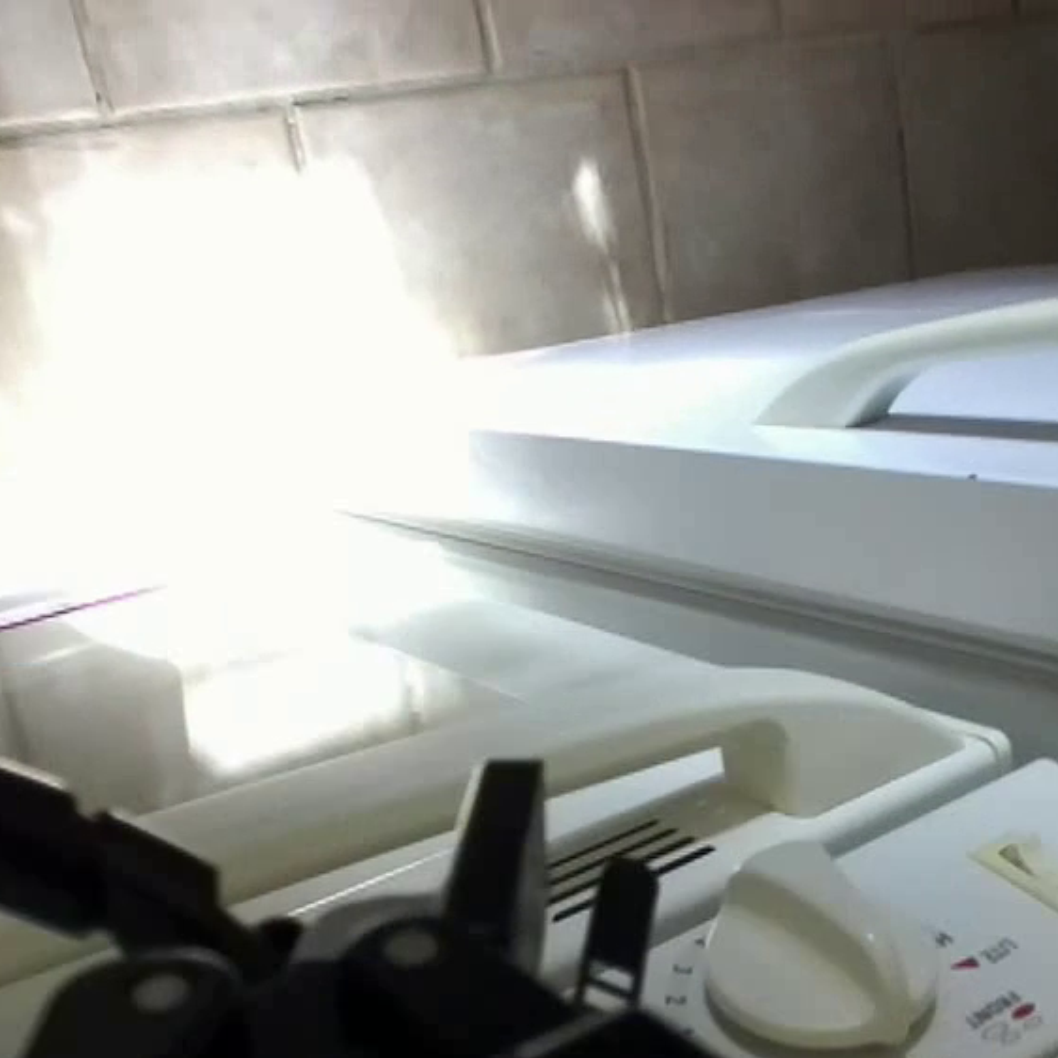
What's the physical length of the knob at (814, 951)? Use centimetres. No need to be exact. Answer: 5 cm
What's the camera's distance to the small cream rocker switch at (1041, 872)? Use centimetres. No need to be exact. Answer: 34 cm
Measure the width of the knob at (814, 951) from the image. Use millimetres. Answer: 36 mm
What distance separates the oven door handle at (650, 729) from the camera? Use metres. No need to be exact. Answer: 0.35 m
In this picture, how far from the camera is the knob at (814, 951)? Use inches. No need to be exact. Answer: 11 in
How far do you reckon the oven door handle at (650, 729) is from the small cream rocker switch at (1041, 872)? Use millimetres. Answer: 103 mm
